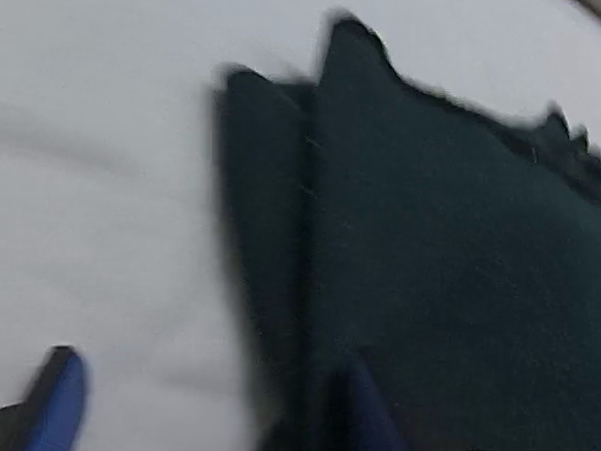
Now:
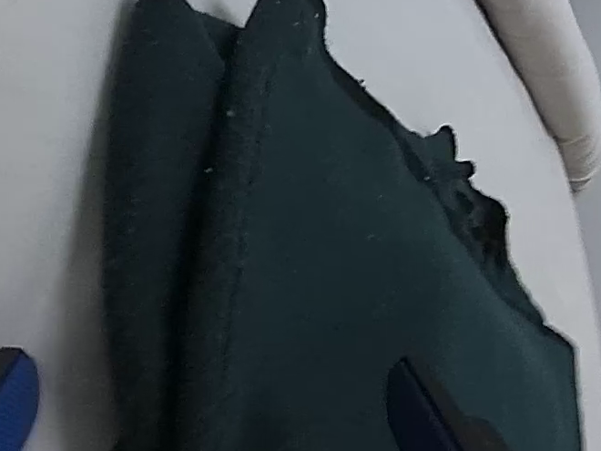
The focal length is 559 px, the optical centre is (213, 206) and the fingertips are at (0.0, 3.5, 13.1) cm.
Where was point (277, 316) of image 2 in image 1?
[392, 284]
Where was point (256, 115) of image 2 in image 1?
[339, 145]
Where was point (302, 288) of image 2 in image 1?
[412, 259]
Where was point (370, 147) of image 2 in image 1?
[464, 144]
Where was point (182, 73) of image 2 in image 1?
[268, 131]
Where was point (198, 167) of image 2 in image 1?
[301, 195]
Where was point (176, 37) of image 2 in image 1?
[258, 106]
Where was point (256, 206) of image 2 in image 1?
[351, 203]
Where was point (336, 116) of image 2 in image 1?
[421, 126]
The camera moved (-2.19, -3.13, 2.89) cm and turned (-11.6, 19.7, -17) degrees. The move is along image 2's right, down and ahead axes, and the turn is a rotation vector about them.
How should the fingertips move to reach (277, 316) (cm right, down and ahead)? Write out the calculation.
In image 1: (392, 284)
Lens distortion: small
Corrected for the turn = (392, 284) rotated by (11.6, -19.7, 17) degrees = (183, 188)
Shift in y = 188 - 316 = -128 px
Pixels from centre = 188 - 206 = -18 px
Depth = (focal length × move down - pixels from centre × move ahead) / shift = (559 × (-3.13) - (-18) × 2.89) / (-128) = (-1749.67 - (-52.02)) / (-128) = -1697.65 / (-128) = 13.3 cm
Right of the camera = (x - centre x) × depth / focal length = (277 - 213) × 13.3 / 559 = 1.5 cm
Down from the camera = (y - centre y) × depth / focal length = (316 - 206) × 13.3 / 559 = 2.6 cm
From the fingertips = (right, down, depth) - fingertips = (1.5, 2.6, 13.3) - (0.0, 3.5, 13.1) = (1.5, -0.9, 0.2) cm
Between the fingers? yes
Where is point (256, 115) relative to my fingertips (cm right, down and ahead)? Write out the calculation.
In image 1: (339, 145)
Lens distortion: small
Corrected for the turn = (339, 145) rotated by (11.6, -19.7, 17) degrees = (177, 42)
Shift in x = 177 - 256 = -79 px
Pixels from centre = 177 - 213 = -36 px
Depth = (focal length × move right - pixels from centre × move ahead) / shift = (559 × (-2.19) - (-36) × 2.89) / (-79) = (-1224.21 - (-104.04)) / (-79) = -1120.17 / (-79) = 14.2 cm
Right of the camera = (x - centre x) × depth / focal length = (256 - 213) × 14.2 / 559 = 1.1 cm
Down from the camera = (y - centre y) × depth / focal length = (115 - 206) × 14.2 / 559 = -2.3 cm
From the fingertips = (right, down, depth) - fingertips = (1.1, -2.3, 14.2) - (0.0, 3.5, 13.1) = (1.1, -5.8, 1.1) cm
Between the fingers? no
